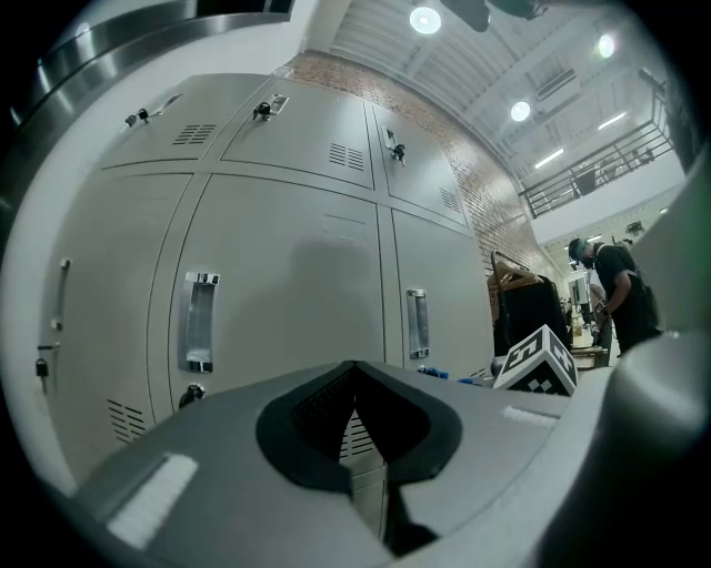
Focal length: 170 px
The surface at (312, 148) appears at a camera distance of 25.1 centimetres.
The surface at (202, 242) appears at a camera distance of 15.5 centimetres.
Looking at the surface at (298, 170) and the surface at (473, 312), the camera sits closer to the surface at (298, 170).
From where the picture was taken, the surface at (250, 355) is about 15.4 centimetres away.
